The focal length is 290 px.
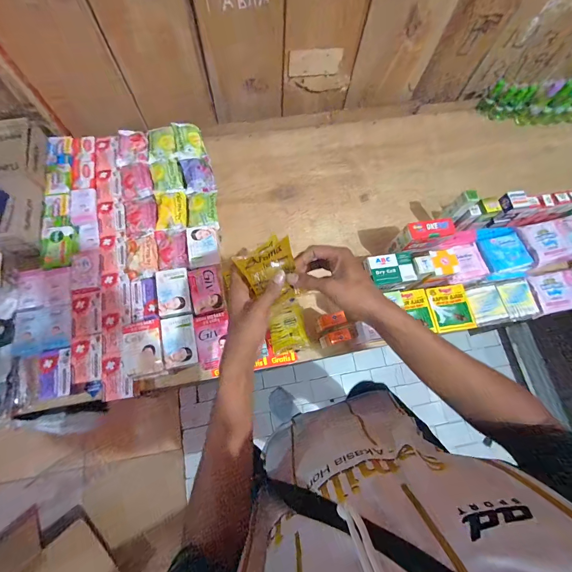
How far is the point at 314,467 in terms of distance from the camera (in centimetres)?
38.7

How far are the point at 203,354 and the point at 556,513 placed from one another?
48.4cm

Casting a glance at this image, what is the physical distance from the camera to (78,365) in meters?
0.557

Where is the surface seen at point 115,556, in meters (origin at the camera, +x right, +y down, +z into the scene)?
(-0.625, 0.990, 1.073)

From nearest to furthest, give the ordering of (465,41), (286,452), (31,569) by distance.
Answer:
(286,452) < (465,41) < (31,569)

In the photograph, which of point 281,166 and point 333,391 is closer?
point 281,166

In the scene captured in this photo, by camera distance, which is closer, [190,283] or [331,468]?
[331,468]

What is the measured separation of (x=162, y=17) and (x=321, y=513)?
88.4cm

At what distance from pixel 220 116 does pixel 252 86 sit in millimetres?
121

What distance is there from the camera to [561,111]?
830 mm

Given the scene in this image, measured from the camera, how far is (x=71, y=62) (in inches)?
24.91

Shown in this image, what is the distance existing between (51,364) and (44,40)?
2.109ft

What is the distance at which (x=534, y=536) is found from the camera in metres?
0.204

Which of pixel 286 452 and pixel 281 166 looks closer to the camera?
pixel 286 452

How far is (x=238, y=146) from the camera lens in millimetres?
771

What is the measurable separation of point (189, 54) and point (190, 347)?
654 mm

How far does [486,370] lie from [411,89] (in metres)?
0.793

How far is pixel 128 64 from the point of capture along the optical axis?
663 millimetres

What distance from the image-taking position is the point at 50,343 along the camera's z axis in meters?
0.557

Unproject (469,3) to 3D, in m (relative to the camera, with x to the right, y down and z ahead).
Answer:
(0.403, -0.621, 0.643)

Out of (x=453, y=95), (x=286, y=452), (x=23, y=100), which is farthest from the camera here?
(x=453, y=95)

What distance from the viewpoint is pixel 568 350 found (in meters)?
1.165

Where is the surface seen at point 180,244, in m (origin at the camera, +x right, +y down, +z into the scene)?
(-0.225, -0.088, 0.623)
